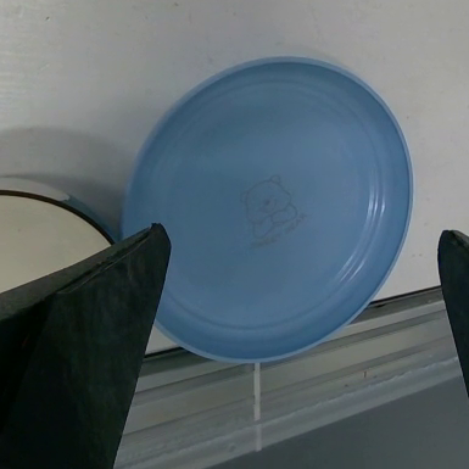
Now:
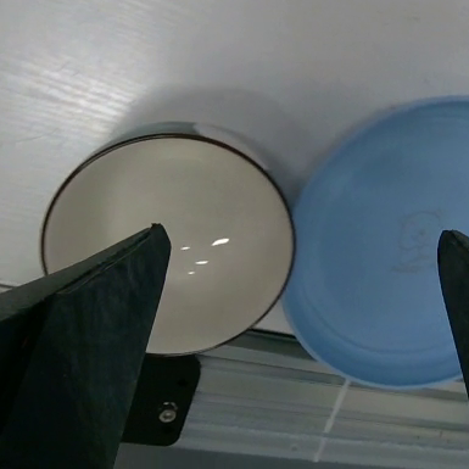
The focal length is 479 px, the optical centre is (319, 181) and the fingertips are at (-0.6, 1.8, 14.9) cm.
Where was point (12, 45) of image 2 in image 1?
out of view
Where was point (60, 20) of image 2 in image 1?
out of view
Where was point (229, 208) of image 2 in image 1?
[55, 249]
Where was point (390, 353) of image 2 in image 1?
[282, 324]
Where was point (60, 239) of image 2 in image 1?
out of view
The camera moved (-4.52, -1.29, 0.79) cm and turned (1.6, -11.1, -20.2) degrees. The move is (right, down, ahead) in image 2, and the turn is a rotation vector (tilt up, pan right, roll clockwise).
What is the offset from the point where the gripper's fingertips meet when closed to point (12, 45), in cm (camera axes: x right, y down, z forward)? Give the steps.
Same point in image 1: out of view, so can't triangulate
Estimated depth ≈ 23.4 cm
Right of the camera ≈ -15.2 cm
Down from the camera ≈ -6.7 cm
Offset = (right, down, depth) − fingertips = (-15.2, -6.7, 23.4) − (-0.6, 1.8, 14.9) = (-14.6, -8.5, 8.5) cm
Is that point where the fingertips would close? no
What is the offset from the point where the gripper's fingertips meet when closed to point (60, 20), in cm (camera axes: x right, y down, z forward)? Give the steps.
Same point in image 1: out of view, so can't triangulate
Estimated depth ≈ 23.4 cm
Right of the camera ≈ -12.9 cm
Down from the camera ≈ -8.0 cm
Offset = (right, down, depth) − fingertips = (-12.9, -8.0, 23.4) − (-0.6, 1.8, 14.9) = (-12.3, -9.8, 8.5) cm
Is that point where the fingertips would close? no
